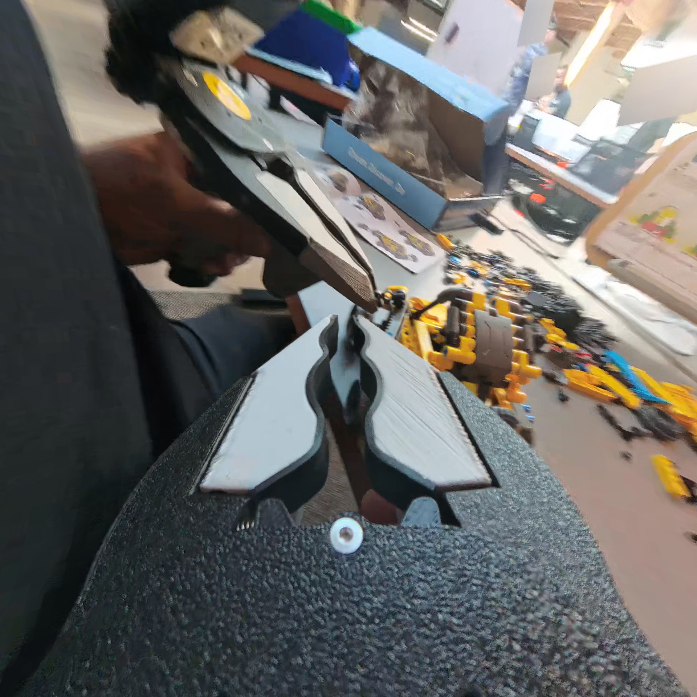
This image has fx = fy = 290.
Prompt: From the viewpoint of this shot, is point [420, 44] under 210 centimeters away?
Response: No.

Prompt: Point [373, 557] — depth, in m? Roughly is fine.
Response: Roughly 0.05 meters.

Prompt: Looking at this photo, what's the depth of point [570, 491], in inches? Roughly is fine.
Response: Roughly 9 inches.

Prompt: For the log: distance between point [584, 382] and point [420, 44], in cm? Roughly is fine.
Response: Roughly 694 centimeters.

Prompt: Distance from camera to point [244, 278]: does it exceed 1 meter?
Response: Yes.

